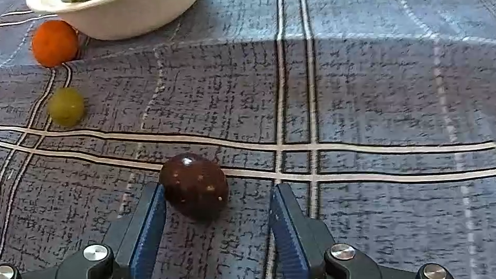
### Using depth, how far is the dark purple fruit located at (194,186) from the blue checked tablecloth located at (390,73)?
11.4 centimetres

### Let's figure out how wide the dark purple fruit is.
2.9 centimetres

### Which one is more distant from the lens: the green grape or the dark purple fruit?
the green grape

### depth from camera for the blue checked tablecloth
15.0 centimetres

